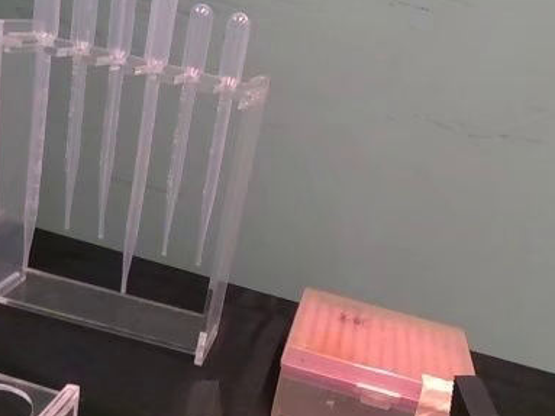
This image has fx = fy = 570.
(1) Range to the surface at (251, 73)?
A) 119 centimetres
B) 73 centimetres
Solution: B)
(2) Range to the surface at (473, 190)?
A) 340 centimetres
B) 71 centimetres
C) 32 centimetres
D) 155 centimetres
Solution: B)
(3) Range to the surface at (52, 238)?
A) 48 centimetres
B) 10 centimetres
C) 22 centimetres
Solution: A)
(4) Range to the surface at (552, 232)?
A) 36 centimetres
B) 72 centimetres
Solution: B)
